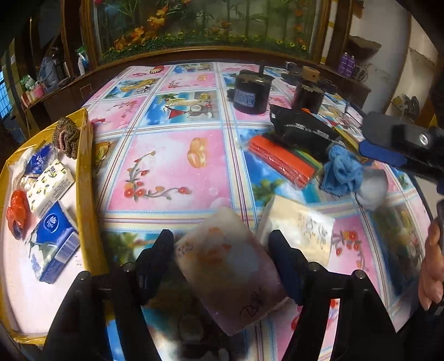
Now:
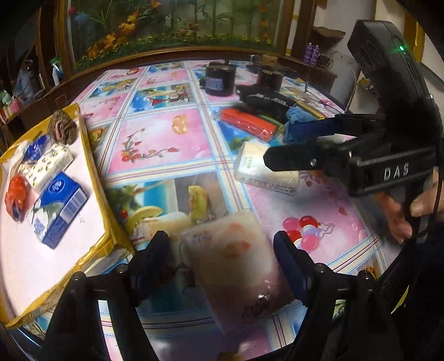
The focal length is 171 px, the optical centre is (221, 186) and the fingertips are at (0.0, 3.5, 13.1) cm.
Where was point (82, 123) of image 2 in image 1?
[87, 135]
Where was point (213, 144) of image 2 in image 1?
[235, 188]
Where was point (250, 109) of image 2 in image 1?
[285, 142]
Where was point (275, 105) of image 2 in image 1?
[316, 139]
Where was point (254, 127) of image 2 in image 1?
[288, 169]
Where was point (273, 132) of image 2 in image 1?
[310, 177]
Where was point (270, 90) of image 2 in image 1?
[311, 114]
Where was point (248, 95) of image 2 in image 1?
[286, 124]
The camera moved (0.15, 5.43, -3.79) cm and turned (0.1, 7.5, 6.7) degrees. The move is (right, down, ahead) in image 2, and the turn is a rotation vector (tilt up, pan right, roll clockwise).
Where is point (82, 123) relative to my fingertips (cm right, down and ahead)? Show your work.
Match in image 1: (87, 135)
Lens distortion: too large to triangulate
Depth ≈ 18.9 cm
Right of the camera ≈ -21.9 cm
Down from the camera ≈ -10.0 cm
From the fingertips = (right, down, depth) - fingertips = (-21.9, -10.0, 18.9) - (0.0, 3.5, 13.1) = (-21.9, -13.5, 5.8) cm
Between the fingers? no
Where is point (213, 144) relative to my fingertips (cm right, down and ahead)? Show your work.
Match in image 1: (235, 188)
Lens distortion: small
Without the rotation = (235, 188) rotated by (-0.1, -7.5, -6.7) degrees = (213, 188)
Parallax in y = 188 - 144 = 44 px
Pixels from centre = 188 - 186 = 2 px
Depth = (focal length · move down - pixels from centre · move ahead) / parallax = (171 · 5.43 - 2 · (-3.79)) / 44 = (928.53 - (-7.58)) / 44 = 936.11 / 44 = 21.3 cm
Right of the camera ≈ -1.0 cm
Down from the camera ≈ -5.4 cm
From the fingertips = (right, down, depth) - fingertips = (-1.0, -5.4, 21.3) - (0.0, 3.5, 13.1) = (-1.0, -8.9, 8.2) cm
Between the fingers? no
